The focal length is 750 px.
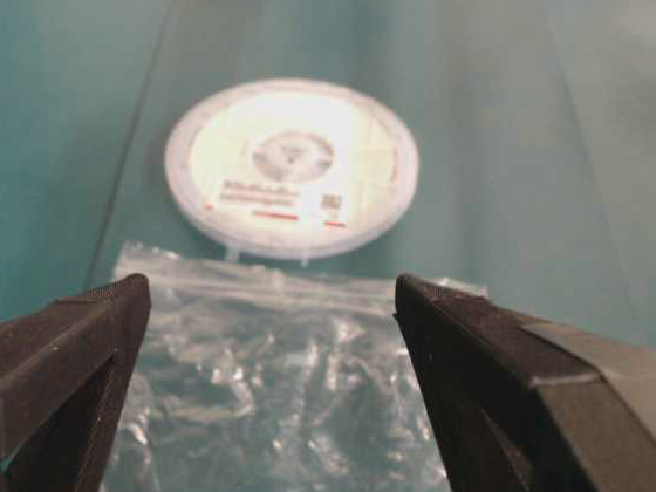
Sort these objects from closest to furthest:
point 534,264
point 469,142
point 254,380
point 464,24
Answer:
point 254,380 → point 534,264 → point 469,142 → point 464,24

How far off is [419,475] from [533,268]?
0.159 metres

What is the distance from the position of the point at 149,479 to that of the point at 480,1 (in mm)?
502

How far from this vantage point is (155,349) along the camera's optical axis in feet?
1.341

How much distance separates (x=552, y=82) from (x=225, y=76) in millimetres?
256

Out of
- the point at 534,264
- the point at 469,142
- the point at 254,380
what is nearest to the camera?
the point at 254,380

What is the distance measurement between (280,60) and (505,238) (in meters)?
0.237

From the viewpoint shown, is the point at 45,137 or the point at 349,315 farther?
the point at 45,137

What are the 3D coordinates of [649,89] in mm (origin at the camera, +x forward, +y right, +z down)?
(595, 252, -123)

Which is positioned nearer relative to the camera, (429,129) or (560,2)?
(429,129)

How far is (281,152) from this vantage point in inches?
20.25

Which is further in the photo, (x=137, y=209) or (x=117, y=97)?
(x=117, y=97)

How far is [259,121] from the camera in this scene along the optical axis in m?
0.534

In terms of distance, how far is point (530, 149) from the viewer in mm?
539

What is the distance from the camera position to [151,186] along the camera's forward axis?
0.495 metres

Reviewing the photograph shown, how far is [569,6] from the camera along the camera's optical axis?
0.669 metres

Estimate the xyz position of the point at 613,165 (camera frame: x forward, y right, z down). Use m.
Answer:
(0.533, 0.201, -0.056)

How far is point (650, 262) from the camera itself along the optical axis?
47.4 cm

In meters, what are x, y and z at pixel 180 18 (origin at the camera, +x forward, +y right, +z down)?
(0.629, -0.125, -0.193)

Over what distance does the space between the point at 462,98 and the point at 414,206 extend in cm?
12.4

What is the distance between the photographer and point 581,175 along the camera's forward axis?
52.4 cm

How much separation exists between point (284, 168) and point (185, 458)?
0.213m

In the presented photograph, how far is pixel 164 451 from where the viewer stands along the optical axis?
0.371 metres
